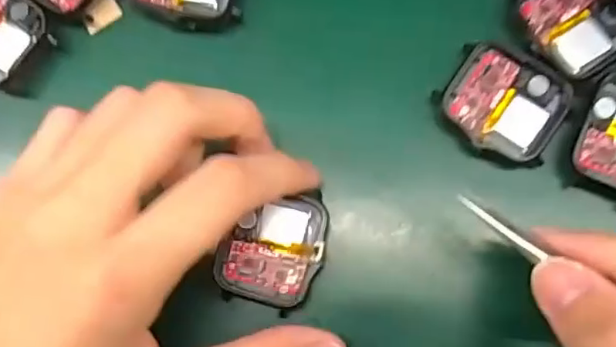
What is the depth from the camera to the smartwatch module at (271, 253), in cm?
21.9
